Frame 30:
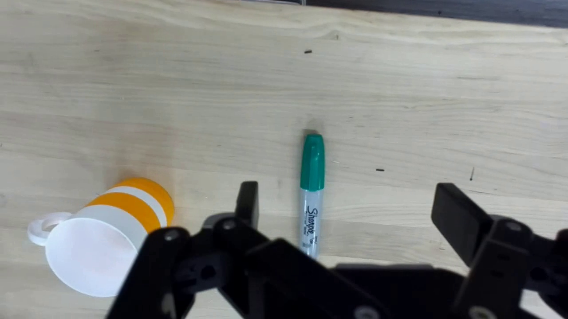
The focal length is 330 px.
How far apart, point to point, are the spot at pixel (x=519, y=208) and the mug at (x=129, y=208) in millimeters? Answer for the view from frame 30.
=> 356 mm
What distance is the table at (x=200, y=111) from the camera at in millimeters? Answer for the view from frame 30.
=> 291 mm
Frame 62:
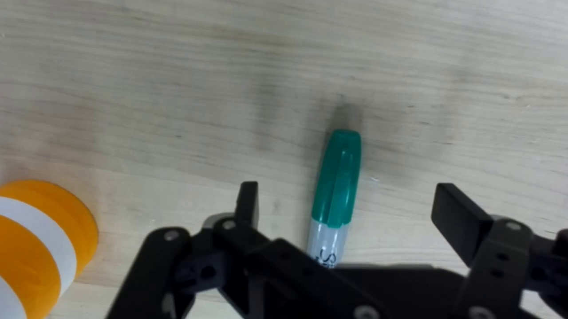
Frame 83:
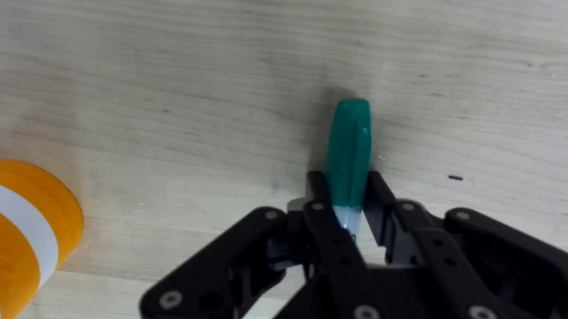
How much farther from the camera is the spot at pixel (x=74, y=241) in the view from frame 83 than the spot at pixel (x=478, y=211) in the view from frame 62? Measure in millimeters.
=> 52 mm
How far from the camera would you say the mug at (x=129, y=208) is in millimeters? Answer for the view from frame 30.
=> 263 mm
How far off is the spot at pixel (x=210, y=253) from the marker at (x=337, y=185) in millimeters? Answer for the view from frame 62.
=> 78 mm
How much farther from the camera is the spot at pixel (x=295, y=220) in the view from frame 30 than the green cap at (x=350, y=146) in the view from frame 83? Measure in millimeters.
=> 179 mm
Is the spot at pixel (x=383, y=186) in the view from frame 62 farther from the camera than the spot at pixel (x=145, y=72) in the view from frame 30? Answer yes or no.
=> No
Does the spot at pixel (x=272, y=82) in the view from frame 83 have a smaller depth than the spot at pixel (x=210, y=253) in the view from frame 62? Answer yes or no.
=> No
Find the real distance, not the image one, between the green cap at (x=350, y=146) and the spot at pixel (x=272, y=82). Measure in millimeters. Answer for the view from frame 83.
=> 47 mm
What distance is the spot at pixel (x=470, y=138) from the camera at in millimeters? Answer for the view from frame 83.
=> 163 mm
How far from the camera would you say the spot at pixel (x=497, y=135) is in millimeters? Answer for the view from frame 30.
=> 290 mm
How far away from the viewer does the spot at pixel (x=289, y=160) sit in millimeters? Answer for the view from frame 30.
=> 305 mm
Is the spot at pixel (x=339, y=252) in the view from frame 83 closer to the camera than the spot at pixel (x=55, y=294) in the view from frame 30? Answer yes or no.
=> Yes
